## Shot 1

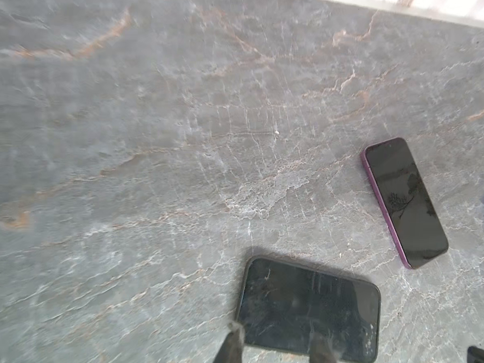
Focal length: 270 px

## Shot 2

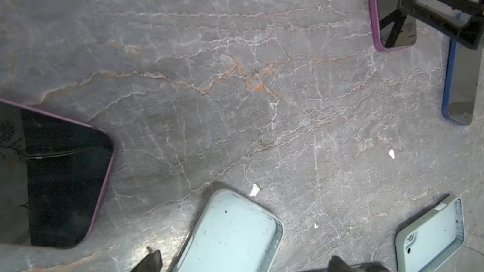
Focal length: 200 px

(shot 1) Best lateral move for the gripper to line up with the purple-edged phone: right.
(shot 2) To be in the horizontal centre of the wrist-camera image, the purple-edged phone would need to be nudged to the right.
